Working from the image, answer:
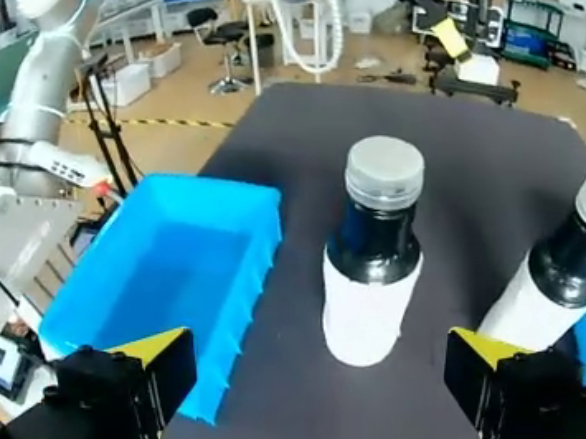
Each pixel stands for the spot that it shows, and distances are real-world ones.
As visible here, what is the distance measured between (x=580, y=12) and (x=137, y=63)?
489.2 centimetres

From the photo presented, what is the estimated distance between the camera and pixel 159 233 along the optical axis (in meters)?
0.404

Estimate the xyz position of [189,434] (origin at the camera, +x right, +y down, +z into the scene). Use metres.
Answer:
(-0.094, 0.183, 0.249)

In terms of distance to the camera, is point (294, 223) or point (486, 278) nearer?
point (486, 278)

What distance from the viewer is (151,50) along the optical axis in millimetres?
2905

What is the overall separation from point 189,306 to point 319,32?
9.600 feet

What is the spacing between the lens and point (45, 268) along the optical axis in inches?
19.37

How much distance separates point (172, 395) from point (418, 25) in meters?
3.846

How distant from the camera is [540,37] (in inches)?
109.52

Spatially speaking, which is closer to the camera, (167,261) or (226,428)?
(226,428)

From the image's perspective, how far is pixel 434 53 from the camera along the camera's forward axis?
2.588 metres

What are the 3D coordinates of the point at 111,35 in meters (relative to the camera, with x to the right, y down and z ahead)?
(-2.780, -2.666, 4.151)

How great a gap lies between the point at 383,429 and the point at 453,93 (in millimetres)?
2489

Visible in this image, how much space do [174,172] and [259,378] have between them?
167.8cm

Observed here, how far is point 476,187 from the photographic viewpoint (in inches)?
17.32

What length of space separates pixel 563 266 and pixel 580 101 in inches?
136.28

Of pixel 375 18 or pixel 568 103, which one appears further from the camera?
pixel 375 18

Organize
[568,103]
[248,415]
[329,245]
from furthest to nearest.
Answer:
[568,103]
[248,415]
[329,245]

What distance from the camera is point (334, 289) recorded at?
8.66 inches

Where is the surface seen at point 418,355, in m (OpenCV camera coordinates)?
(0.110, 0.124, 0.284)

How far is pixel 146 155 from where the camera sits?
1.944 m

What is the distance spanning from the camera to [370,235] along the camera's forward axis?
0.180m

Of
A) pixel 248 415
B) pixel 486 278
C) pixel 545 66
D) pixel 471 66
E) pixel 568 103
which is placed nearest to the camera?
pixel 248 415
